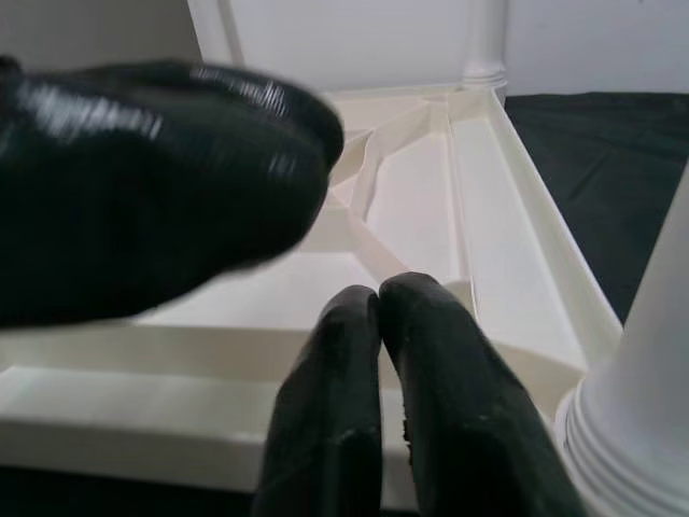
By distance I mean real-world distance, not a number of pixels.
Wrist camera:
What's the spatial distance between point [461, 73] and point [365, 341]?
48.5 centimetres
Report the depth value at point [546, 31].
47.2 centimetres
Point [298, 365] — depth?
7.3 centimetres
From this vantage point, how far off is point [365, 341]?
7.2 centimetres
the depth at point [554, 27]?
46.9 centimetres
